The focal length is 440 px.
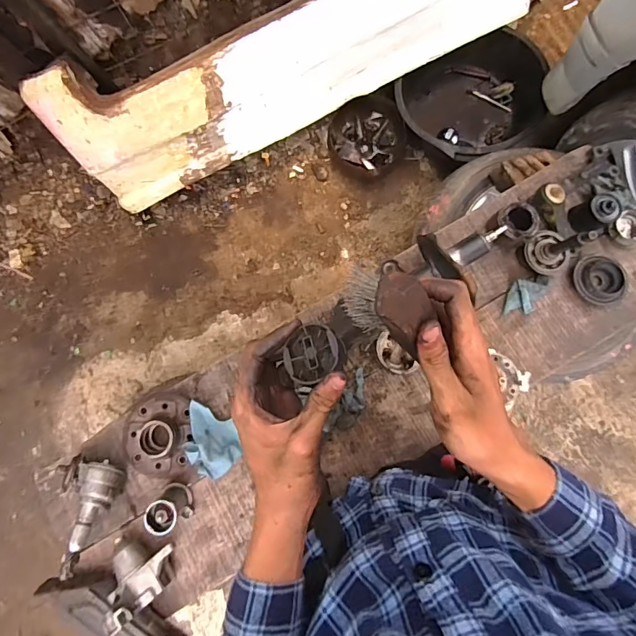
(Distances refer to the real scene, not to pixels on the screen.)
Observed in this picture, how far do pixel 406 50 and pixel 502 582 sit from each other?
1288 mm

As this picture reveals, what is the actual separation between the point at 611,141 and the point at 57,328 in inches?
63.56

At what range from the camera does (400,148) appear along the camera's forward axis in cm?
136.3

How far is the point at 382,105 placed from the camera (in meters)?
1.309

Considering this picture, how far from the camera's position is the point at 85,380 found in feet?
4.391

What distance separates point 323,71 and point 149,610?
49.38 inches

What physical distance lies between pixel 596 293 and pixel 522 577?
0.684 meters

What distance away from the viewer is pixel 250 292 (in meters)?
1.383

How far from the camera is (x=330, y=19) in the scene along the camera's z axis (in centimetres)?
105.5

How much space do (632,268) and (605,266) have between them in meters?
0.083

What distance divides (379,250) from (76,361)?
98.1cm

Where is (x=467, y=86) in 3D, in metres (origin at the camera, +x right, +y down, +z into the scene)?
(0.494, -0.769, 1.385)

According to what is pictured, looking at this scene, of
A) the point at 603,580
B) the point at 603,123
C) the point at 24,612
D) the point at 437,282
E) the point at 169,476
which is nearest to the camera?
the point at 437,282

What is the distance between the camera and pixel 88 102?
99.4cm

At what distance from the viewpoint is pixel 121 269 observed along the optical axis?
1363mm

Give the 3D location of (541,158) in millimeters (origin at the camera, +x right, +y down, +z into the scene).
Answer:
(515, -374, 992)

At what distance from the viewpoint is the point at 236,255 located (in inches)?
54.75

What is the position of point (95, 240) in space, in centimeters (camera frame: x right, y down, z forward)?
(-69.7, -25.3, 136.3)

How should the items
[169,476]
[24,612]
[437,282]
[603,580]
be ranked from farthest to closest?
[24,612] → [169,476] → [603,580] → [437,282]

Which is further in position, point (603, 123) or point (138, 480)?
point (603, 123)

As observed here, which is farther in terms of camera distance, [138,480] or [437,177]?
[437,177]

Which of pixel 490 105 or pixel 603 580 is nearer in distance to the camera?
pixel 603 580

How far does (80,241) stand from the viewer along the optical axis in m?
1.363
